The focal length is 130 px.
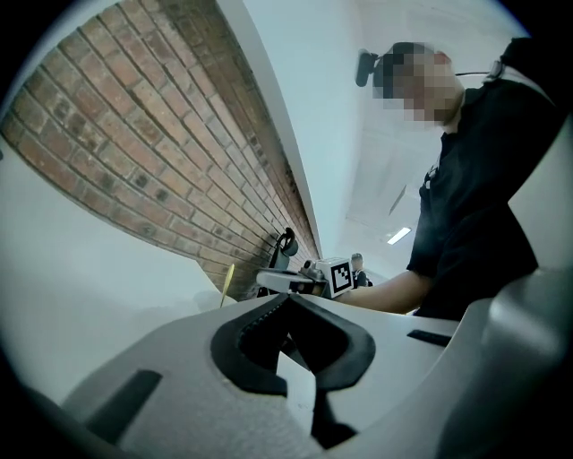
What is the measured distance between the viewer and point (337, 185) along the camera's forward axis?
1.516 m

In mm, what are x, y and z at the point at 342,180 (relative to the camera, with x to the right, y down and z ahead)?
(753, -653, 1697)

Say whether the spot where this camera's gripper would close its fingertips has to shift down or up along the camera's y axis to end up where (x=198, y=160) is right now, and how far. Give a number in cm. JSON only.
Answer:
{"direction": "up", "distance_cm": 29.6}

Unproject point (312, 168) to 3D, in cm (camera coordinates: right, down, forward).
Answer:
(16.8, -39.0, 81.6)

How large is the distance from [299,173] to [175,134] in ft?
2.130

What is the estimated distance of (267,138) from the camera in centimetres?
60.4

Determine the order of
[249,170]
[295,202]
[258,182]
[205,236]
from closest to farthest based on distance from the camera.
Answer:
[205,236], [249,170], [258,182], [295,202]

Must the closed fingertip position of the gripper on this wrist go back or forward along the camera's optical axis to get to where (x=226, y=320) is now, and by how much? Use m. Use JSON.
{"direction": "back", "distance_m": 0.042}

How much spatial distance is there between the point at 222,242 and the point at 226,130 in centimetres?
49.7

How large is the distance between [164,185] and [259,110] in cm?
49.9

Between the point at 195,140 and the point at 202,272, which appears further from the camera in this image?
the point at 202,272

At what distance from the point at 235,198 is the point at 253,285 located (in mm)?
745

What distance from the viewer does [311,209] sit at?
3.749 ft

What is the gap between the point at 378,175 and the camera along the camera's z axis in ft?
7.366

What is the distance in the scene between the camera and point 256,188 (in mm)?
691

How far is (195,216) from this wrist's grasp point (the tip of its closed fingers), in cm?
52.0

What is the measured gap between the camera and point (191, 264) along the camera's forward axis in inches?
17.04

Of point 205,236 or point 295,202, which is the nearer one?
point 205,236

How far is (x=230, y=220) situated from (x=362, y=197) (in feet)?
10.733

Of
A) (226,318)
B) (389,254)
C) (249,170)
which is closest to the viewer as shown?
(226,318)

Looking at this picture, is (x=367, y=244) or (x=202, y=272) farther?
(x=367, y=244)

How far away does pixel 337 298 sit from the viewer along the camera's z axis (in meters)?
0.244

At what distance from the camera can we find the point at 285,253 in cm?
91.2

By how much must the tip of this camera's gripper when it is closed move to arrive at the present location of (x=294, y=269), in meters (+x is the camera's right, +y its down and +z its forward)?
(0.093, 0.497, 1.684)

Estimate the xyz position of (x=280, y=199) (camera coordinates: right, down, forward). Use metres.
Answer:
(-0.041, -0.204, 0.919)

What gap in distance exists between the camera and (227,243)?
662 millimetres

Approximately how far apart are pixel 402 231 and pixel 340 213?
183.9 cm
